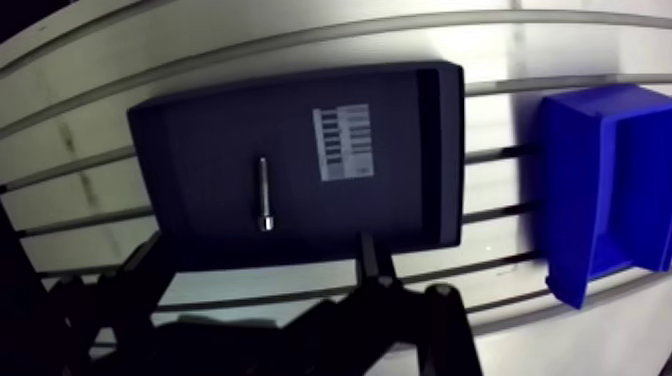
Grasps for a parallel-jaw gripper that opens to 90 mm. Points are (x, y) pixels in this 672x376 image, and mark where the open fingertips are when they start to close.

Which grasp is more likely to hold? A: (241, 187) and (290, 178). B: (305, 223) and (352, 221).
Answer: A

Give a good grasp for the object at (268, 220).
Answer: [[247, 191], [286, 189]]

